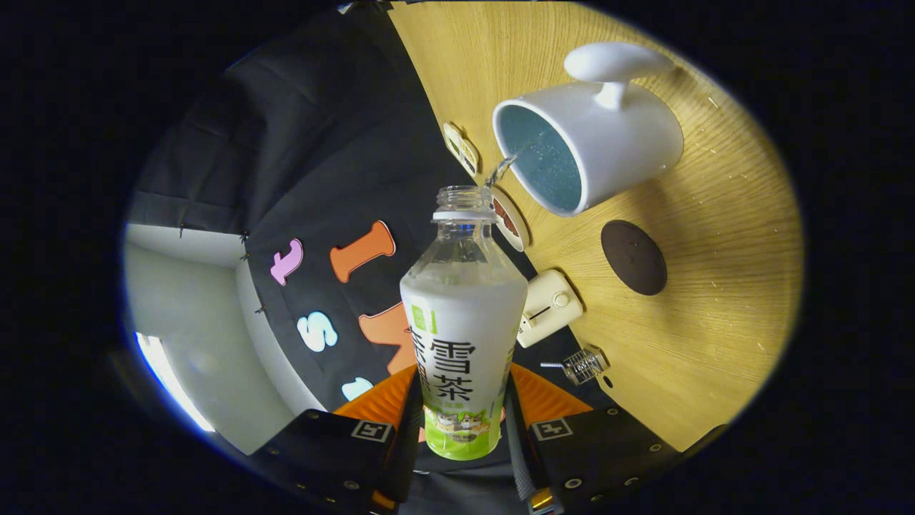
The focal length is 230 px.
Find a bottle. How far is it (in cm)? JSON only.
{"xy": [462, 285], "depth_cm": 8.7}
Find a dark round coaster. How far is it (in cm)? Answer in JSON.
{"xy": [630, 249], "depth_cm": 19.1}
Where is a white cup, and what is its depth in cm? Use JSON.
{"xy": [608, 144], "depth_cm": 6.6}
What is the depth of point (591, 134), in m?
0.064
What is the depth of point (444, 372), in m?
0.097
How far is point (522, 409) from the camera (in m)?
0.087
